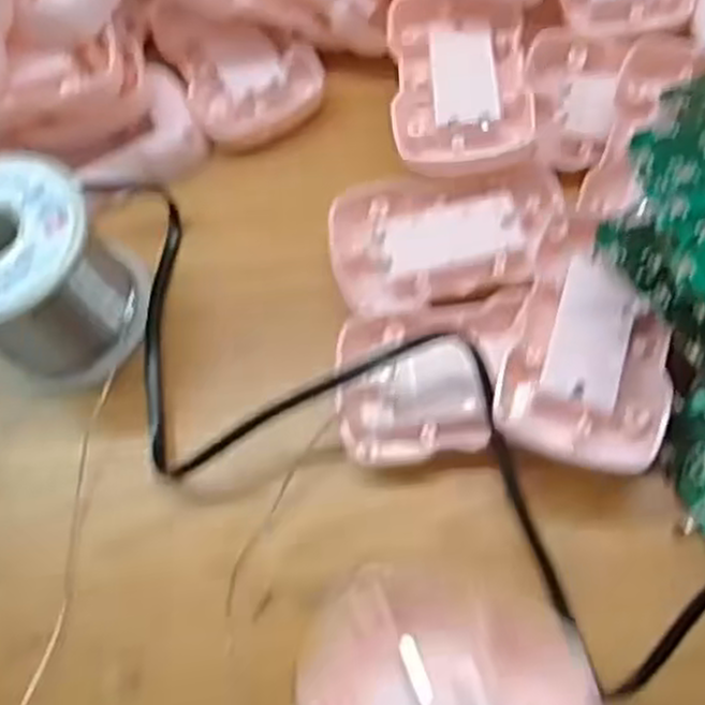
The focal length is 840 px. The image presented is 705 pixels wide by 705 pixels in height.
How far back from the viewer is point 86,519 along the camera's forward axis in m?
0.313

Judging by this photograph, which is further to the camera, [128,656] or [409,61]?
[409,61]

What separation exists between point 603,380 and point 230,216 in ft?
0.553

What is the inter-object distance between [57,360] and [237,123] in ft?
0.385

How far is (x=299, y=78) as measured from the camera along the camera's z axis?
0.357 metres

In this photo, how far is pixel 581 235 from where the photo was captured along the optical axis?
0.943ft

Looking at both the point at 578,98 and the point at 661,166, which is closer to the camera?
the point at 661,166

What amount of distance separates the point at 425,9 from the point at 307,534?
21.1 centimetres

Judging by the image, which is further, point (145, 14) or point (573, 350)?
point (145, 14)

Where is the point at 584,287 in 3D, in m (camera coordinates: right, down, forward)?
(0.080, -0.023, 0.279)

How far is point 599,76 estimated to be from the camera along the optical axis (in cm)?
31.7

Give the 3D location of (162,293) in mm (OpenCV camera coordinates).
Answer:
(-72, -25, 340)

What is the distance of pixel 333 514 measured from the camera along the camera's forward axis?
11.72 inches

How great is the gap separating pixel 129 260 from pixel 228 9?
111mm

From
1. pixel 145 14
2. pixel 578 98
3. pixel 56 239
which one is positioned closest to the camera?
pixel 56 239

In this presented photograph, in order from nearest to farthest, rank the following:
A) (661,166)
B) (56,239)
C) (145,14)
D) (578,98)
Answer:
(661,166)
(56,239)
(578,98)
(145,14)

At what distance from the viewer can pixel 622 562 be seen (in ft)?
0.907

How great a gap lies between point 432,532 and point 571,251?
0.351 ft

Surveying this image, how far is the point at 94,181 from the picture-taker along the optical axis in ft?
1.132

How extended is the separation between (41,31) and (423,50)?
146mm

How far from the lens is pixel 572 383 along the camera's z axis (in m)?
0.267

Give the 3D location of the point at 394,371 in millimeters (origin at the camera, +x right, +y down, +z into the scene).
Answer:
(16, 6, 300)

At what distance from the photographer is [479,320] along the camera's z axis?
30.0 cm
